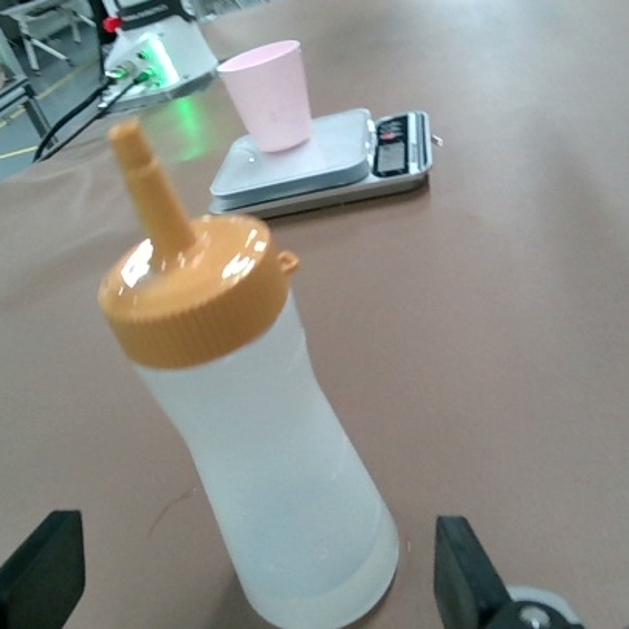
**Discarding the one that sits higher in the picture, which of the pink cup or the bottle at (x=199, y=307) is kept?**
the bottle

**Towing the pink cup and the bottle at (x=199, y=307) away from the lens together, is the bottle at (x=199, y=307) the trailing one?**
yes

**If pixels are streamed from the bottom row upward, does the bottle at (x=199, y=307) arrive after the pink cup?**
no

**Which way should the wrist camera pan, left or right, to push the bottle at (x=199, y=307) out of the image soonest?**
right

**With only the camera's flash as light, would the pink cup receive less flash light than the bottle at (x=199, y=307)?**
yes

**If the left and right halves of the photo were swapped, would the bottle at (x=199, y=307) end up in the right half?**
yes

